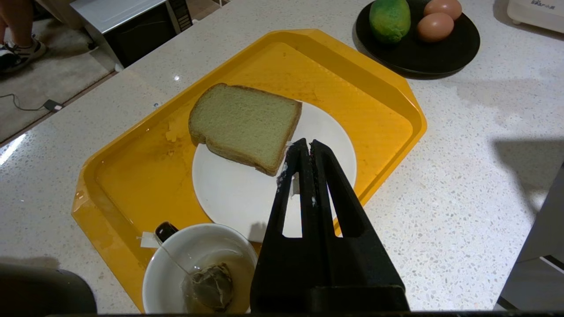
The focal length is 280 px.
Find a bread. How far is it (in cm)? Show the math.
Pixel: (243, 118)
Edge pixels: (195, 103), (288, 140)
Span in the image = √((288 - 195)² + (140 - 103)²) = 100 px
Real span ≈ 13.2 cm
Depth = focal length · real span / span in the image = 280 · 13.2 / 100 = 37.0 cm
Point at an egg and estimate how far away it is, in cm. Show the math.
Pixel: (435, 25)
Edge pixels: (417, 31), (453, 22)
Span in the image = √((453 - 417)² + (31 - 22)²) = 37 px
Real span ≈ 5.7 cm
Depth = focal length · real span / span in the image = 280 · 5.7 / 37 = 43.1 cm
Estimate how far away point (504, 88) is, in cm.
43.7
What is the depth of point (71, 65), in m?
1.73
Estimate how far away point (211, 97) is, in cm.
38.2
